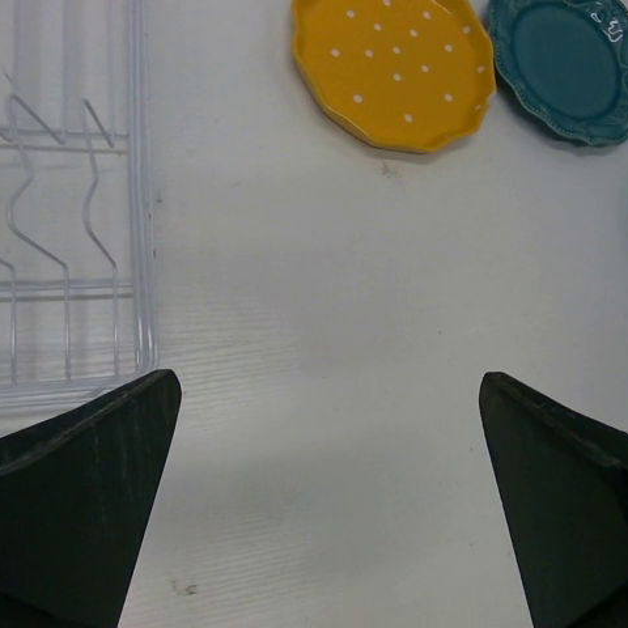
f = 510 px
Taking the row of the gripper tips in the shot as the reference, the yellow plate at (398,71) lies above it.
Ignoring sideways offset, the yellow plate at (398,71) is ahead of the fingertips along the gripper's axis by 37.8 centimetres.
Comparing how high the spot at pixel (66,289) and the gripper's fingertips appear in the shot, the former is higher.
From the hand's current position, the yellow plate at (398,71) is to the right.
